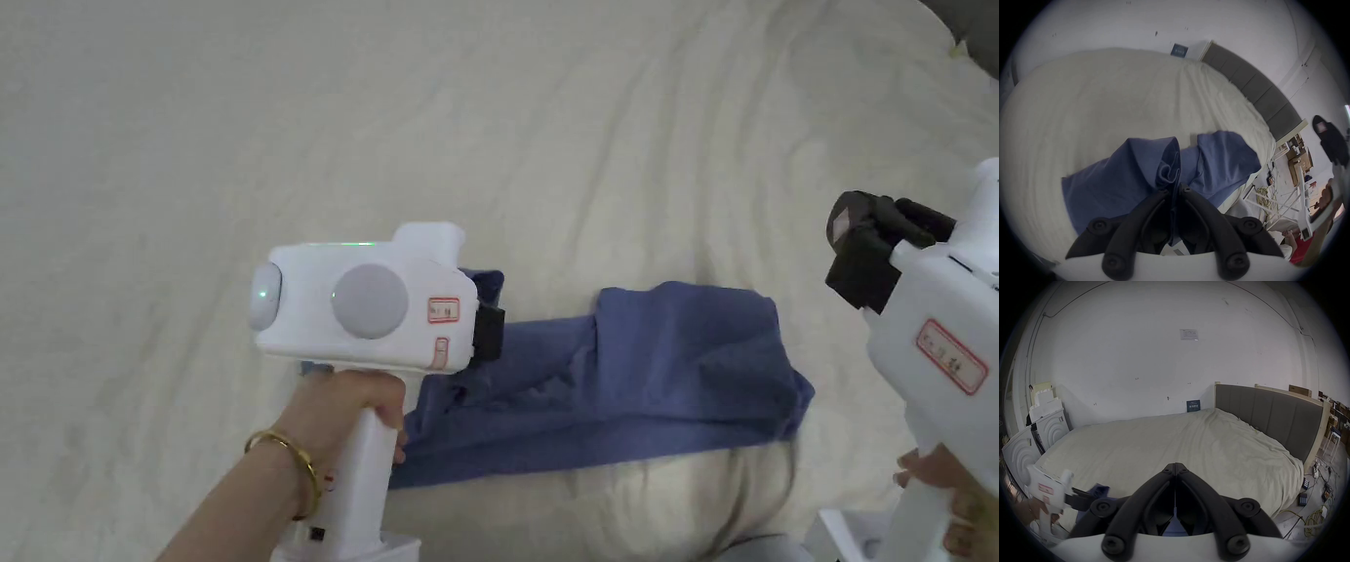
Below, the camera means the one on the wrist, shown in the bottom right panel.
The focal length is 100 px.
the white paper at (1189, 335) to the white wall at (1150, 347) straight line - 50.8 centimeters
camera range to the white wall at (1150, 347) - 99.4 centimeters
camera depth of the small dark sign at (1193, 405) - 129.7 centimeters
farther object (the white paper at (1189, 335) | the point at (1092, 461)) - The white paper at (1189, 335)
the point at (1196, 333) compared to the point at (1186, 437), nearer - The point at (1186, 437)
